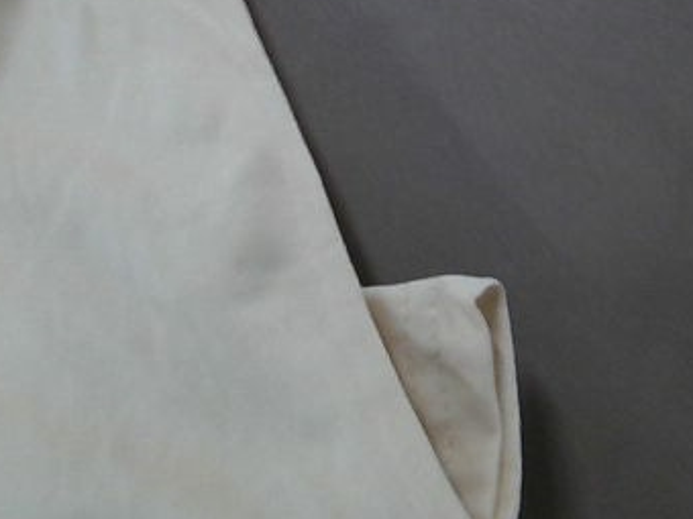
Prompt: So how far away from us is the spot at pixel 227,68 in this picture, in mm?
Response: 243

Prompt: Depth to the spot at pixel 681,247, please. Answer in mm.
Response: 206

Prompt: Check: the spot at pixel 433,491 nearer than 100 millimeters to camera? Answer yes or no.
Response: No

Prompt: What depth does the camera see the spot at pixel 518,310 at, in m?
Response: 0.216

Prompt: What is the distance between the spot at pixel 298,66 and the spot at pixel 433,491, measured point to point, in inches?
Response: 4.5

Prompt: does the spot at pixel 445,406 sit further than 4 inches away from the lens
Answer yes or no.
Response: Yes

